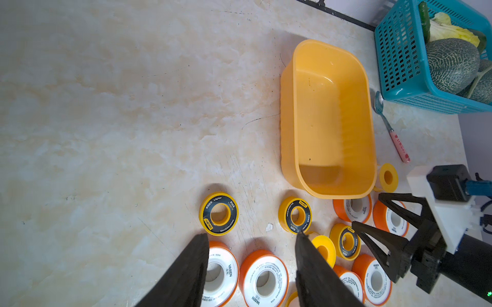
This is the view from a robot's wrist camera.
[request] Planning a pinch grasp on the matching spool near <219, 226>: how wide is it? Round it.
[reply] 0.05 m
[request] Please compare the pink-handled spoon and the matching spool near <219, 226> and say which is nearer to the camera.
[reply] the matching spool
